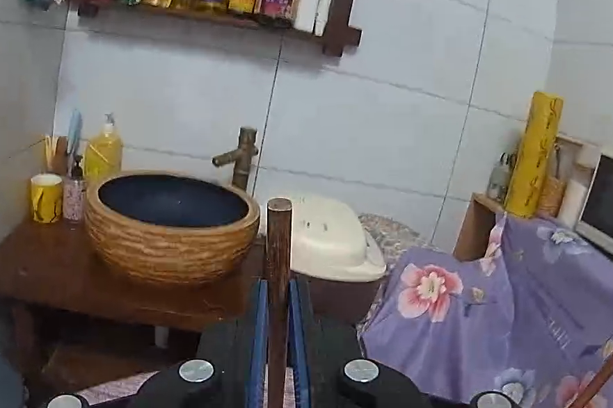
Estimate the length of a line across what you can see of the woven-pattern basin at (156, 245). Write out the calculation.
True size ≈ 34.5 cm
Opposite edges: (84, 218), (254, 239)
Apparent size = sqrt((254 - 84)^2 + (239 - 218)^2) = 171 px
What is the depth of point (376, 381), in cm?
7.6
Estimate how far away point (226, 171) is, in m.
1.166
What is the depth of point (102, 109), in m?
1.087
